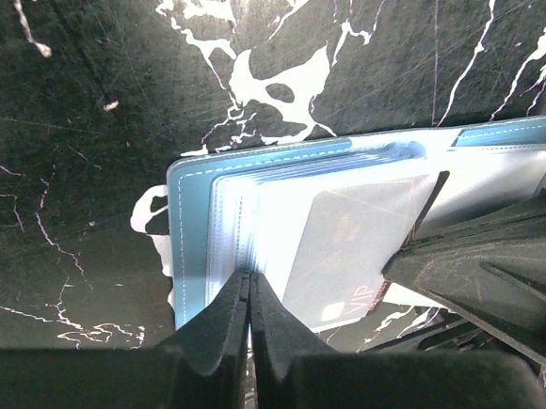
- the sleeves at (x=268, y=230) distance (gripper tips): 0.025 m
